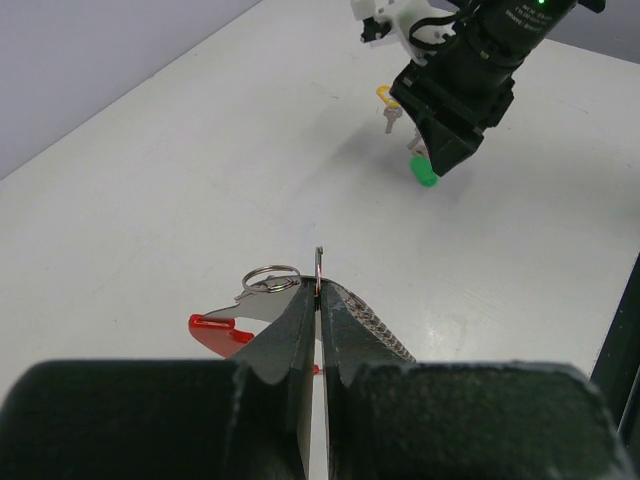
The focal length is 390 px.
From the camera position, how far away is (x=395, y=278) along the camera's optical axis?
1.320 feet

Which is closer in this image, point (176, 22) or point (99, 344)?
point (99, 344)

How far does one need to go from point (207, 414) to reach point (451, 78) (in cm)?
37.0

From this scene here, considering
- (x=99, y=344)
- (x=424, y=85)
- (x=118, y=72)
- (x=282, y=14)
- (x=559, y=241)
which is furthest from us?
(x=282, y=14)

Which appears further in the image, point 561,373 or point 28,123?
point 28,123

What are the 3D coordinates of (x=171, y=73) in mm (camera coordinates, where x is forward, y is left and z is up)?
(629, 244, 279)

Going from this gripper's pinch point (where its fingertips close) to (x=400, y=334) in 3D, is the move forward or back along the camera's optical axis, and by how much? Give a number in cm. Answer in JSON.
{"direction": "forward", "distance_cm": 22.1}

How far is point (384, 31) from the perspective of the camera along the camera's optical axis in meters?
0.367

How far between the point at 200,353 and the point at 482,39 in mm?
365

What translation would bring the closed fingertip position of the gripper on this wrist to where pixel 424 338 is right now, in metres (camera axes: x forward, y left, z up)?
(0.217, -0.097, -0.069)

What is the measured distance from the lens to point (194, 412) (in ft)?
0.104

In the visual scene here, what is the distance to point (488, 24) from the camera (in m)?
0.293

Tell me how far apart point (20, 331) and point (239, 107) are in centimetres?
38.6

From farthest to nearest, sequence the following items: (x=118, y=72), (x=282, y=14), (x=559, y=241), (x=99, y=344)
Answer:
(x=282, y=14) > (x=118, y=72) > (x=559, y=241) > (x=99, y=344)

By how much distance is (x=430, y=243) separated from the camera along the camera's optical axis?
422 mm

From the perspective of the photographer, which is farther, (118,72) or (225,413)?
(118,72)

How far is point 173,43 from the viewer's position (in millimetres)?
635

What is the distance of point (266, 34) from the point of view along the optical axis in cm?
66.9

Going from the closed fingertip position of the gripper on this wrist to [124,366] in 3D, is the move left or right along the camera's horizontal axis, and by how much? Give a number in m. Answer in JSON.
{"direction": "left", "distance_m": 0.016}

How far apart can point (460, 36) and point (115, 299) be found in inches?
16.26

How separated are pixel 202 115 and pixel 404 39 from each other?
0.326 metres

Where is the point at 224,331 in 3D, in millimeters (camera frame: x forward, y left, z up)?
(194, 49, -42)

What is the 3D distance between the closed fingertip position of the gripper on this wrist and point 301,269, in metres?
0.269

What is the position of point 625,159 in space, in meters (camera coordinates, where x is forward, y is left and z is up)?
(0.464, -0.362, 0.104)

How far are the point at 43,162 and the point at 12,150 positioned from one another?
1.41 inches

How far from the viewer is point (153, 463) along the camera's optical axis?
0.096 feet

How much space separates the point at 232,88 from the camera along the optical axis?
0.596 metres
